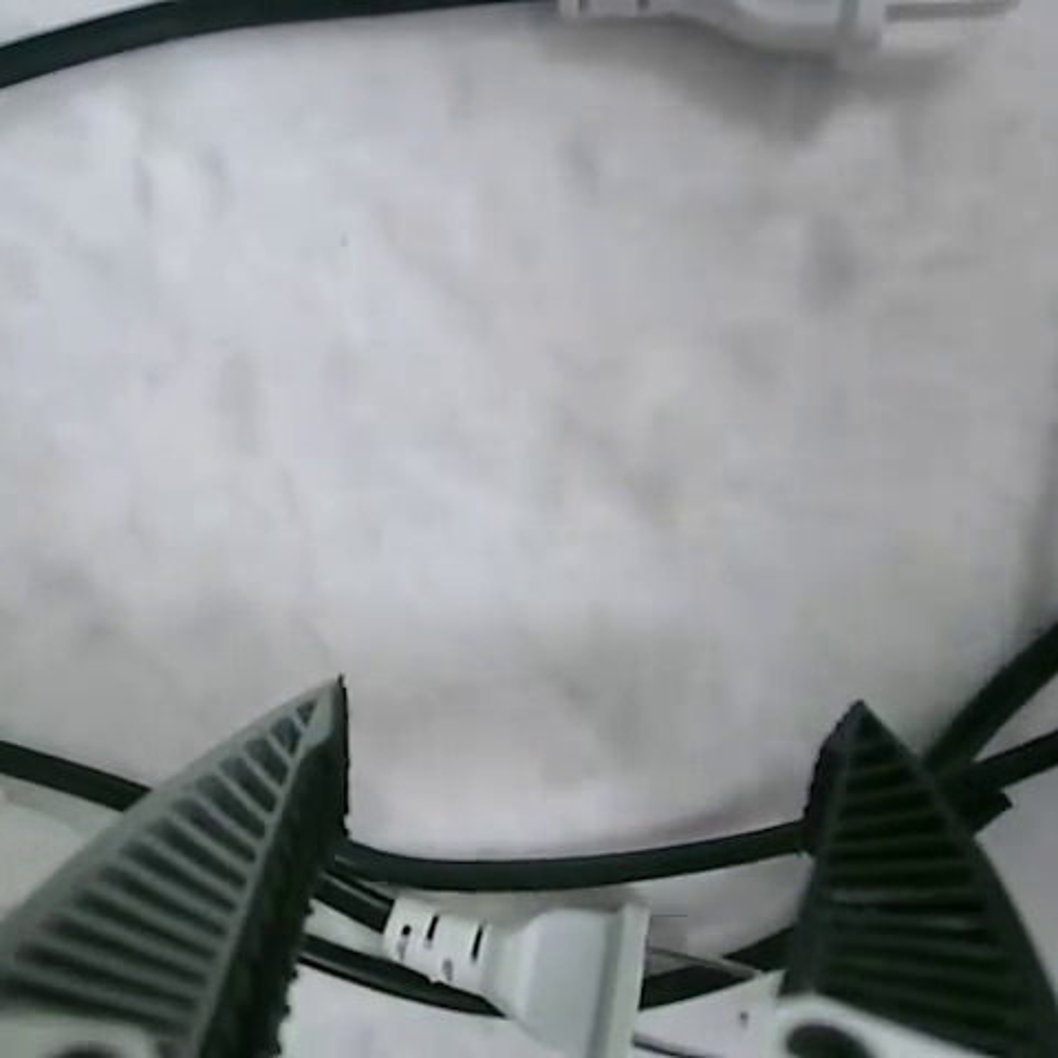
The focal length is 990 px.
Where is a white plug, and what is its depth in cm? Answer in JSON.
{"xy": [565, 968], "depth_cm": 13.8}
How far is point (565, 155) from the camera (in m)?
0.133
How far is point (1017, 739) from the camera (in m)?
0.139
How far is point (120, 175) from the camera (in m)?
0.140
